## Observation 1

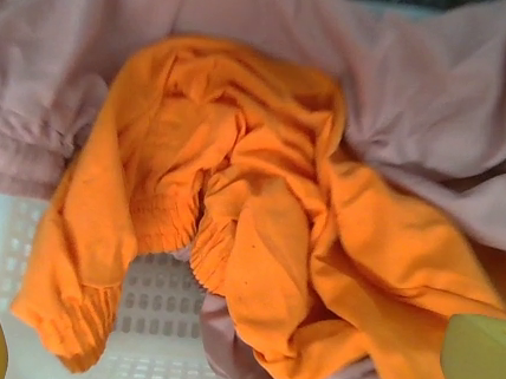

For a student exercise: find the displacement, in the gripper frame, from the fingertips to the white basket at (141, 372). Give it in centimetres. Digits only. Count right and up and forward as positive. (-4.7, -15.5, +12.1)
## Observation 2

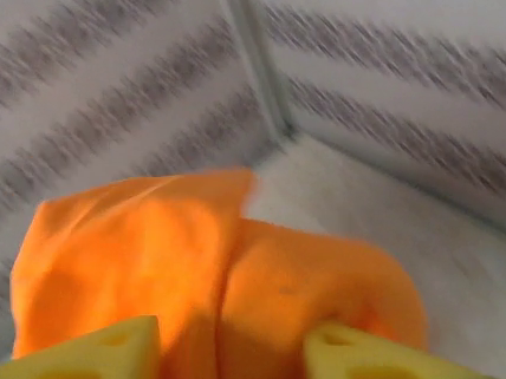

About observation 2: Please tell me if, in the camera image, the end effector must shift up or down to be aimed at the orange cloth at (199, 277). up
